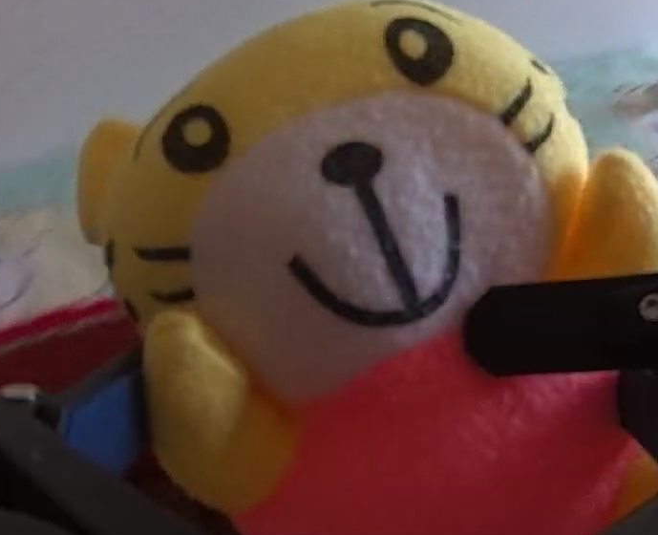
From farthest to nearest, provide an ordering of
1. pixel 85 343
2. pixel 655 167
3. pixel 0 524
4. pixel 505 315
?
pixel 655 167, pixel 85 343, pixel 505 315, pixel 0 524

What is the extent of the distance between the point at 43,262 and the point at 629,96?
567 mm

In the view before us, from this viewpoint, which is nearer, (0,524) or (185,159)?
(0,524)

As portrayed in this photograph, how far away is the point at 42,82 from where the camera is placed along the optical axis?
570mm

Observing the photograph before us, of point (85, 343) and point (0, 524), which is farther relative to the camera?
point (85, 343)

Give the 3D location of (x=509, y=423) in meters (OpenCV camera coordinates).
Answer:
(0.031, 0.028, 0.120)

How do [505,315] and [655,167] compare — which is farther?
[655,167]

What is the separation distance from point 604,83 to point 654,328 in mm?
649

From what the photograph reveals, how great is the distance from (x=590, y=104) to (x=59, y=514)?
2.197 ft

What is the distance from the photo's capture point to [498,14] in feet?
2.180

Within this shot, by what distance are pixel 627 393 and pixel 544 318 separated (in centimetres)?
2.4

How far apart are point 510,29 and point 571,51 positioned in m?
0.090

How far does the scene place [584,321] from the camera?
4.35 inches

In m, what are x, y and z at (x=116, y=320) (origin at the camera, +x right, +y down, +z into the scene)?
(-0.090, 0.024, 0.290)

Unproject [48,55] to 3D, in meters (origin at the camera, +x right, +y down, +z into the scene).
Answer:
(-0.244, -0.173, 0.557)

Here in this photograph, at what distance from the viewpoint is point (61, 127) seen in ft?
1.977

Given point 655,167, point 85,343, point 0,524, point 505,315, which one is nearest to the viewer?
point 0,524

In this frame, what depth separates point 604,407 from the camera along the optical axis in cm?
12.3

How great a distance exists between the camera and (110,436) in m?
0.114

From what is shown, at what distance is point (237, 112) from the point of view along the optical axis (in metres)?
0.124

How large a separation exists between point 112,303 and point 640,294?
9.29 inches

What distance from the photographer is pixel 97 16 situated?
55.0 centimetres

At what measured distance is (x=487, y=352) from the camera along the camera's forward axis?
0.120 metres
